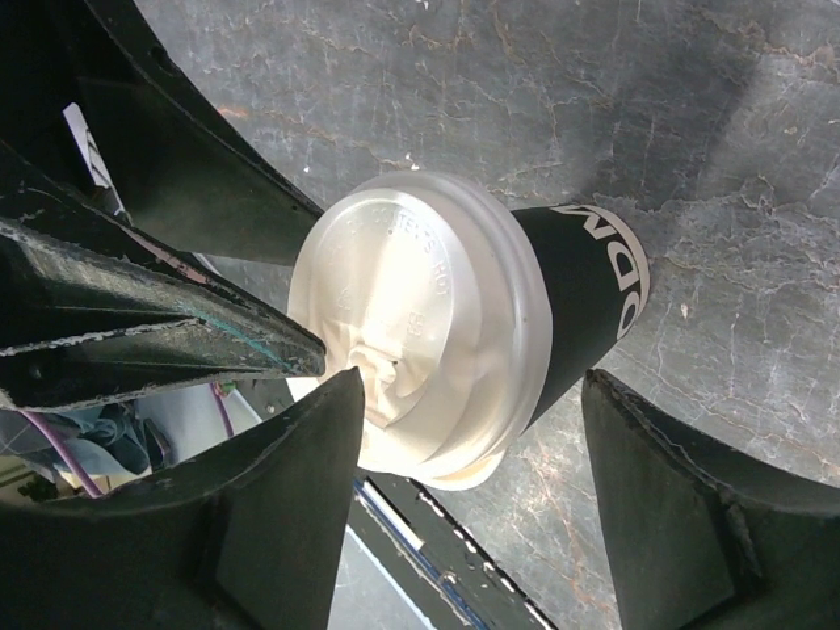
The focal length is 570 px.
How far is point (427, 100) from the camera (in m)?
0.288
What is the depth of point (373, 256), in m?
0.155
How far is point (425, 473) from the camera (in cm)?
15.8
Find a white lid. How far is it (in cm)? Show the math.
Location: (420, 301)
Opposite edges: (364, 185), (496, 463)
Size in the image = √((496 - 364)² + (463 - 185)²) = 308 px
Physical size ≈ 8.5 cm
Depth = focal length × physical size / size in the image = 570 × 8.5 / 308 = 15.7 cm
